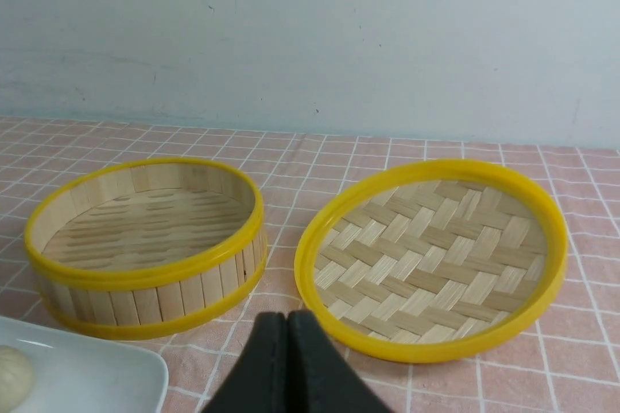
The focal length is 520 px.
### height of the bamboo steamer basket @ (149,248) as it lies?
65 mm

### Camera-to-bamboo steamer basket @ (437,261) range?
461 mm

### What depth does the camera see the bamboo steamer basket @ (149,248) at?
508 mm

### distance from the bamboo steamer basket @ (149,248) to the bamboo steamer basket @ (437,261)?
269 mm

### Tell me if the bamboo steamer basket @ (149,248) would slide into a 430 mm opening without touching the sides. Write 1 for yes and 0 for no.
1

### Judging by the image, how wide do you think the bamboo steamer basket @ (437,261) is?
217 mm

